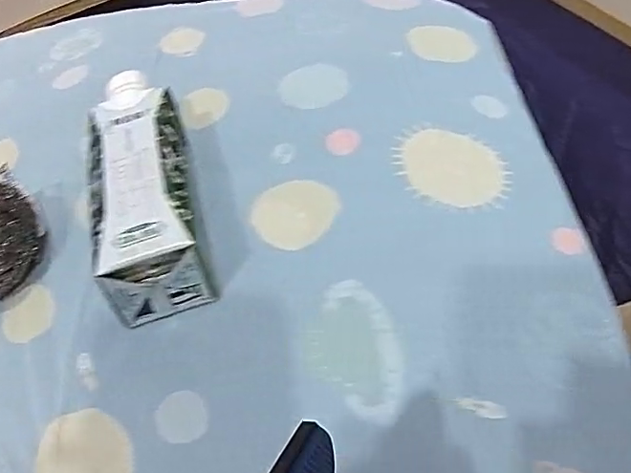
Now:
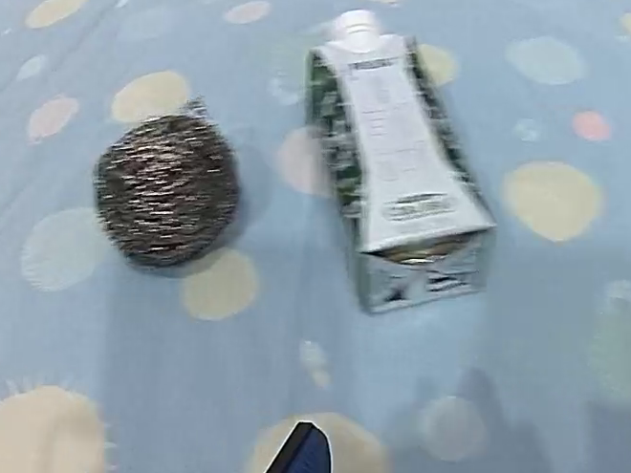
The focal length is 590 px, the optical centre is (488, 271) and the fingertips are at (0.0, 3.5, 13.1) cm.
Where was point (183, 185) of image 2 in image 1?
out of view
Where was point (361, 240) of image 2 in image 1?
[98, 267]
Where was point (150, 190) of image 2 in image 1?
out of view
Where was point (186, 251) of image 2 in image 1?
[3, 289]
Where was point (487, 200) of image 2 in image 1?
[205, 222]
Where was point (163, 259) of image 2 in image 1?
out of view
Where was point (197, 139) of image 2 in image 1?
out of view
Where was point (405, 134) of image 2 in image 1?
[140, 175]
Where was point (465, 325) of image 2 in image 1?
[202, 330]
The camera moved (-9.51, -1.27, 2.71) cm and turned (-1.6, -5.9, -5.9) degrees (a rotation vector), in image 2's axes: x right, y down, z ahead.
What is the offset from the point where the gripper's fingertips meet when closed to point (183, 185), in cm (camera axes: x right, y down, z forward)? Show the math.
Same point in image 1: out of view, so can't triangulate
Depth ≈ 19.5 cm
Right of the camera ≈ -11.2 cm
Down from the camera ≈ -3.2 cm
Offset = (right, down, depth) − fingertips = (-11.2, -3.2, 19.5) − (0.0, 3.5, 13.1) = (-11.2, -6.7, 6.4) cm
Between the fingers? no
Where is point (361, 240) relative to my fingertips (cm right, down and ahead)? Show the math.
Same point in image 1: (98, 267)
Lens distortion: too large to triangulate
Depth ≈ 18.8 cm
Right of the camera = (x − centre x) × depth ÷ focal length = (361 − 488) × 18.8 ÷ 590 = -4.0 cm
Down from the camera = (y − centre y) × depth ÷ focal length = (240 − 271) × 18.8 ÷ 590 = -1.0 cm
Offset = (right, down, depth) − fingertips = (-4.0, -1.0, 18.8) − (0.0, 3.5, 13.1) = (-4.0, -4.5, 5.7) cm
Between the fingers? no
